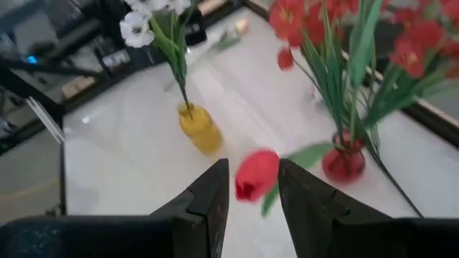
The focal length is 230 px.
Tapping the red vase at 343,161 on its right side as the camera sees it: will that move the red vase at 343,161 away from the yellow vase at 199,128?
No.
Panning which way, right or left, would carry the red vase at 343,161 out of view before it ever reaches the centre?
Left.
